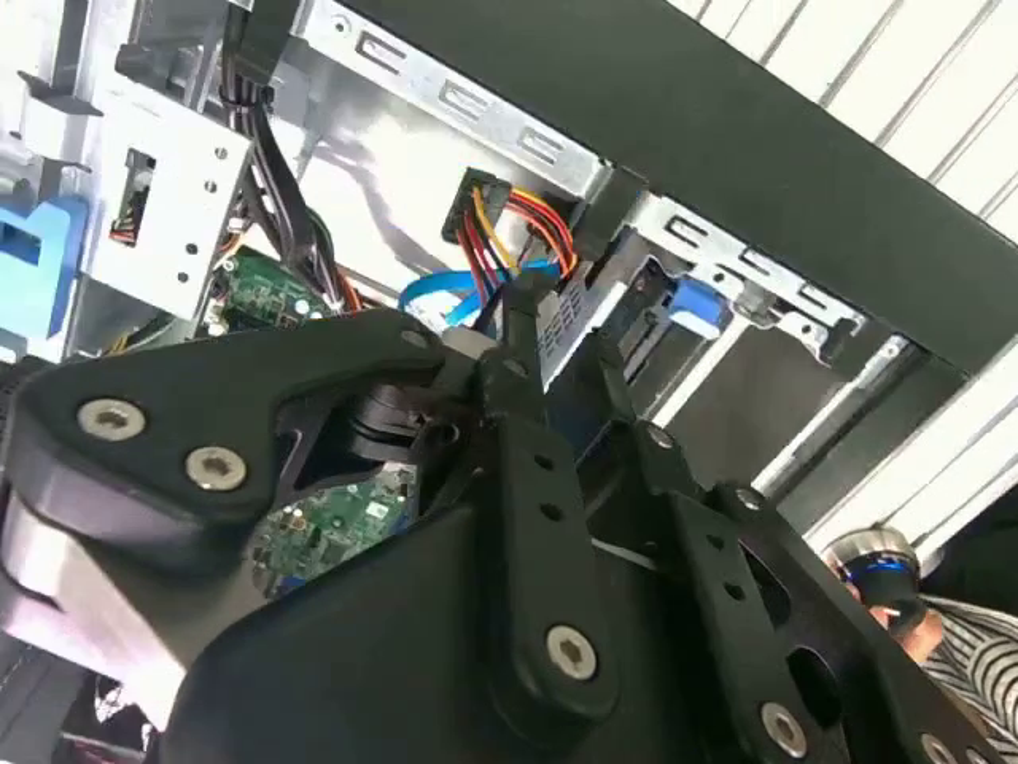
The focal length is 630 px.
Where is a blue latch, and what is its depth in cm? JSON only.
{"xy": [40, 245], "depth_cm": 17.6}
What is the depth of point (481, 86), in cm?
16.3
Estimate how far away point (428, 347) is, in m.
0.117
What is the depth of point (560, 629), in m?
0.065
